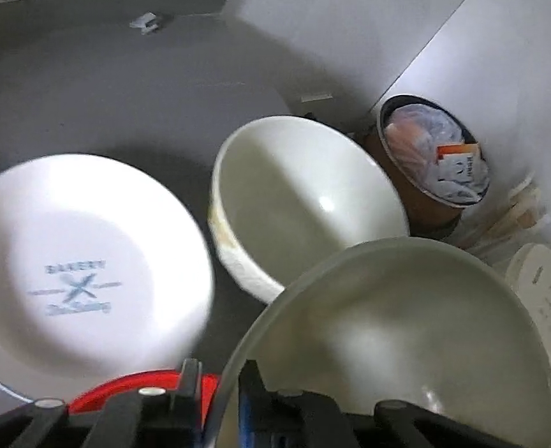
[request] Depth comparison between the spot at pixel (162,118) and the large pale bowl at (393,336): which is farther?
[reply] The spot at pixel (162,118) is the more distant one.
[request] Find a dark counter. Give the pixel, then the depth in mm.
[reply] (49,87), 359 millimeters
